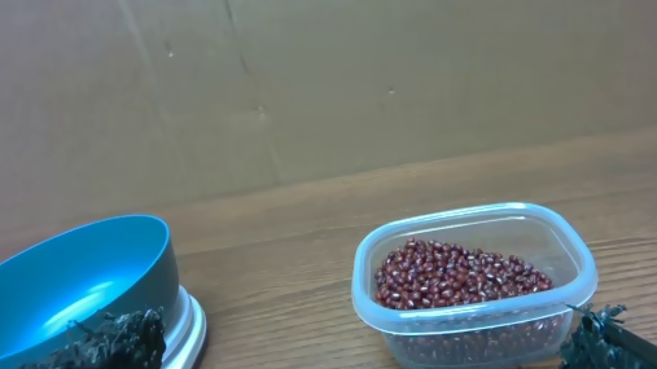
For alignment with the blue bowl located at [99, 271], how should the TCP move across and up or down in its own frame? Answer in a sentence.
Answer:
It's 0.257 m to the left and 0.168 m down in the gripper's frame.
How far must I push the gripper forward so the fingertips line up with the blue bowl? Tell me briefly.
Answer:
0.247 m more.
